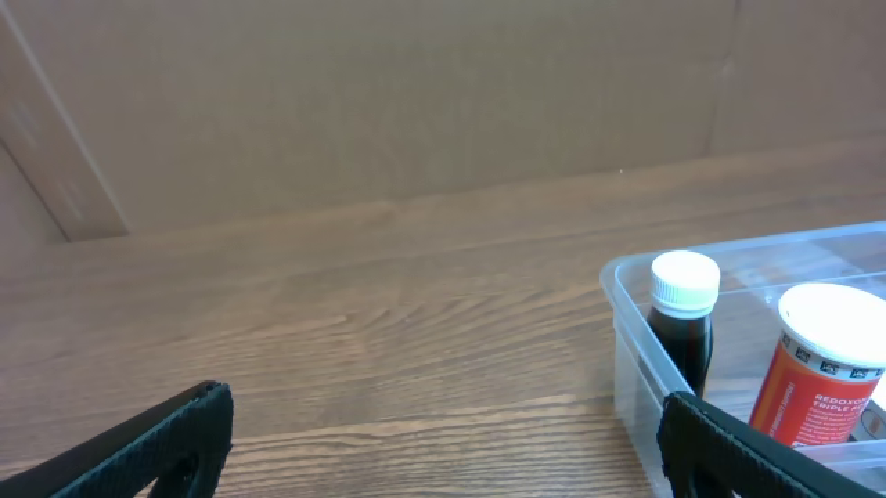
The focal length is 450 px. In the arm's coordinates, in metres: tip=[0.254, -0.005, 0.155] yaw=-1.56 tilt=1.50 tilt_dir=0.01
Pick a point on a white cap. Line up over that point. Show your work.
White cap: at (684, 269)
Going straight down, the gripper lands: below the image
Offset right in the image ≈ 0.110 m
Offset up in the image ≈ 0.113 m
Image right, in the arm's axes = (cos(yaw), sin(yaw)) = (cos(-1.56), sin(-1.56)) = (0.011, -1.000)
Image up, in the arm's axes = (-sin(yaw), cos(yaw)) = (1.000, 0.011)
Move = offset right · image right + offset up · image up = 0.110 · (0.011, -1.000) + 0.113 · (1.000, 0.011) = (0.114, -0.109) m
Target = tip + move = (0.254, -0.005) + (0.114, -0.109) = (0.368, -0.114) m
Distance to move = √(0.114² + (-0.109)²) = 0.158 m
Already lined up (within 0.02 m)? 0.158 ≥ 0.02, so no
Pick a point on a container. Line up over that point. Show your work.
Container: at (832, 255)
Going straight down, the gripper lands: below the image
Offset right in the image ≈ 0.217 m
Offset up in the image ≈ 0.154 m
Image right, in the arm's axes = (cos(yaw), sin(yaw)) = (cos(-1.56), sin(-1.56)) = (0.011, -1.000)
Image up, in the arm's axes = (-sin(yaw), cos(yaw)) = (1.000, 0.011)
Move = offset right · image right + offset up · image up = 0.217 · (0.011, -1.000) + 0.154 · (1.000, 0.011) = (0.156, -0.215) m
Target = tip + move = (0.254, -0.005) + (0.156, -0.215) = (0.410, -0.220) m
Distance to move = √(0.156² + (-0.215)²) = 0.266 m
Already lined up (within 0.02 m)? 0.266 ≥ 0.02, so no
